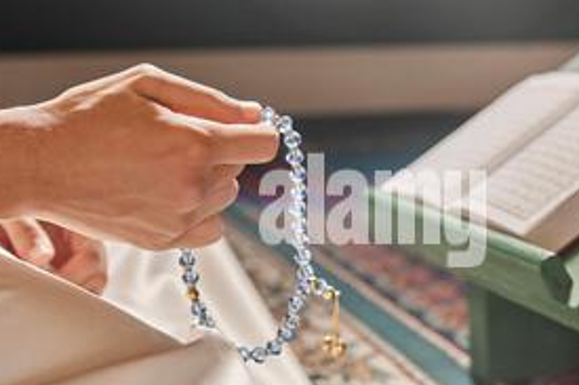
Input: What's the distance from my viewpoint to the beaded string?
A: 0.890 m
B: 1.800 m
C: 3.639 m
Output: A
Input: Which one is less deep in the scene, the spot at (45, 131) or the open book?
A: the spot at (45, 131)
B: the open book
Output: A
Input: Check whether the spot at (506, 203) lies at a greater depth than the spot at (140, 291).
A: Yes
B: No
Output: A
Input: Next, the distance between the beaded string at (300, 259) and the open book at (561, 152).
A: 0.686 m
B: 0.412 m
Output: B
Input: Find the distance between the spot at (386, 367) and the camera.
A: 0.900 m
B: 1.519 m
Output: B
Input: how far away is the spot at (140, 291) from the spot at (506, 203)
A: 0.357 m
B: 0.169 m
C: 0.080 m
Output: A
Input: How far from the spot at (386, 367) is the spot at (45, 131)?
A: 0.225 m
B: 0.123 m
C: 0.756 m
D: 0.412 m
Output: C
